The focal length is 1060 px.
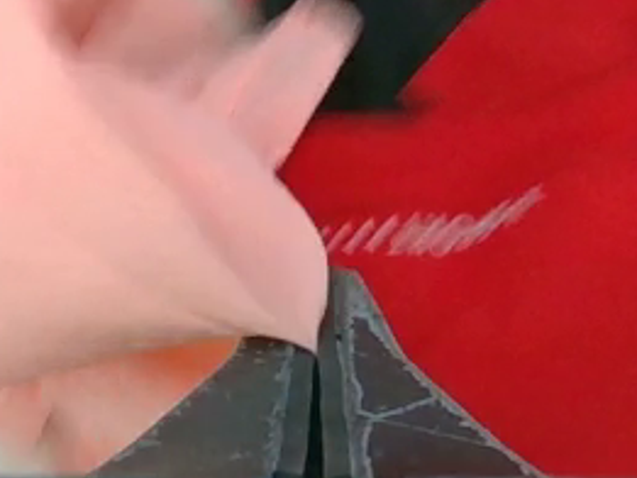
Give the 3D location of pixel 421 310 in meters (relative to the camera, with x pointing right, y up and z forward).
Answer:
(0.038, -0.026, 0.392)

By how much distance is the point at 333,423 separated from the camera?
3.67 inches

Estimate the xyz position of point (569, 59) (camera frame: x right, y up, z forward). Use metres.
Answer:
(0.106, 0.076, 0.439)

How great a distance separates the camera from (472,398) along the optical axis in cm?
36.5

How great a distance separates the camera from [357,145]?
0.434m

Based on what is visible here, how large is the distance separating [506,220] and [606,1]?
0.411 ft

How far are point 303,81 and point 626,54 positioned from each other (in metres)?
0.135

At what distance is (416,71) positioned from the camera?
0.454m

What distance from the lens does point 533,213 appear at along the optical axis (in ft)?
1.294

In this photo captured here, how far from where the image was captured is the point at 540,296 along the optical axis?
14.79 inches

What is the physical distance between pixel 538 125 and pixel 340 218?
8.8 centimetres

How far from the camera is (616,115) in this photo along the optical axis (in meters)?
0.409

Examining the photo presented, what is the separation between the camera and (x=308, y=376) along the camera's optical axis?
10.4cm

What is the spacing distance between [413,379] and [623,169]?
0.311 meters

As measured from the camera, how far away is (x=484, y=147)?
42.7 cm

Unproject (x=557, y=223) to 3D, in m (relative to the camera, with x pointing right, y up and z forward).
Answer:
(0.088, 0.006, 0.387)
